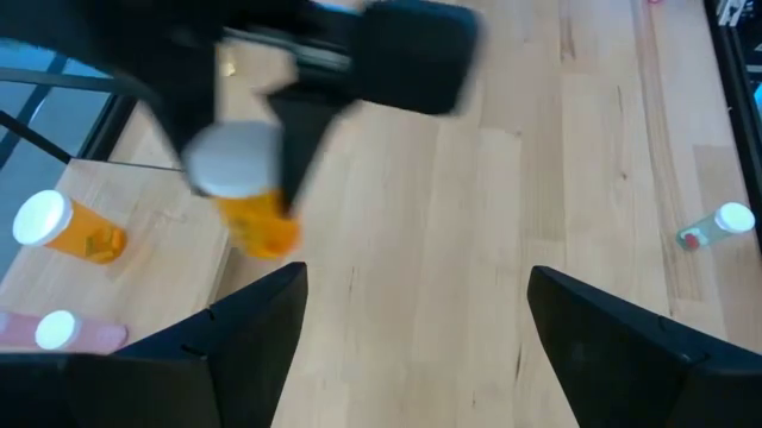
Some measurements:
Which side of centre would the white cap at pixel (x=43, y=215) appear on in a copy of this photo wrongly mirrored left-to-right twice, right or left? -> left
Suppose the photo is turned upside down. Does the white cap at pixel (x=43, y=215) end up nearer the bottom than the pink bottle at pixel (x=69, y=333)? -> yes
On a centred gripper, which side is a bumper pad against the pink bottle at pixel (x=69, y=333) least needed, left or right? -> right
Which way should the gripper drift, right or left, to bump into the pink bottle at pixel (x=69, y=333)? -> left
